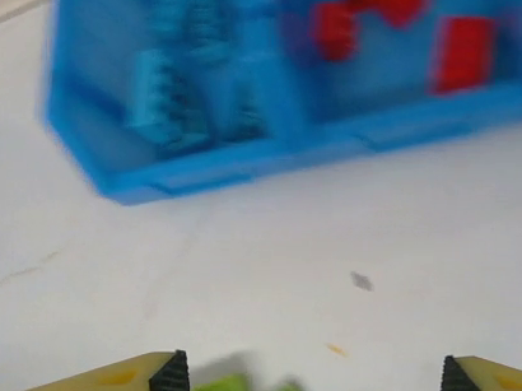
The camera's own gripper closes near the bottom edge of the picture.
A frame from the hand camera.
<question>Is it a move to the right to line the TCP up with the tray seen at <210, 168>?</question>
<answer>no</answer>
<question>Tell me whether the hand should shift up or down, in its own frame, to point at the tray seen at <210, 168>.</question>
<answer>down</answer>
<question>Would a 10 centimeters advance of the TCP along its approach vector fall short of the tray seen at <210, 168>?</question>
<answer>yes</answer>
